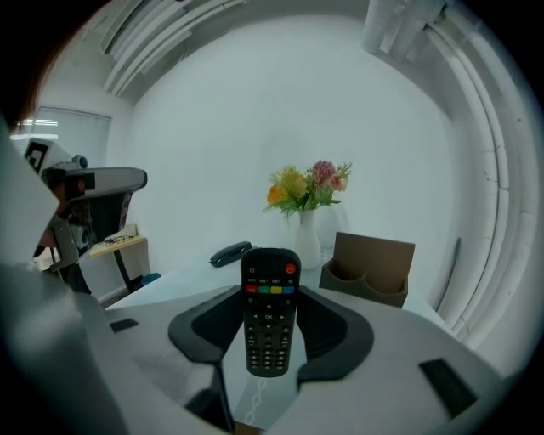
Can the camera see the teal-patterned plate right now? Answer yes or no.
no

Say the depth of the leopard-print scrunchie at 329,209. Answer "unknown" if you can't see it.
unknown

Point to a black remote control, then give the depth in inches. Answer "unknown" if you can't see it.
269,316, 3.5 inches

